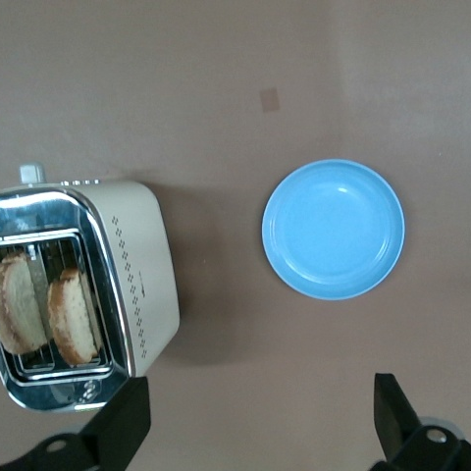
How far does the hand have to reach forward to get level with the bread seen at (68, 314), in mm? 203 millimeters more.
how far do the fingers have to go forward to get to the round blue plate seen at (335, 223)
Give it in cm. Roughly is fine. About 39 centimeters along the axis.
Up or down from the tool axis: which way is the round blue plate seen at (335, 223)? Go up.
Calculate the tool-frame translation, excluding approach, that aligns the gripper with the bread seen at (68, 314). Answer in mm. Shift 206 millimeters left and 29 millimeters down.
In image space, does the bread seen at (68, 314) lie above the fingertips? Yes.
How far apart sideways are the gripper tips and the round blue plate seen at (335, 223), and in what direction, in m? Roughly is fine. It comes to 0.08 meters right.
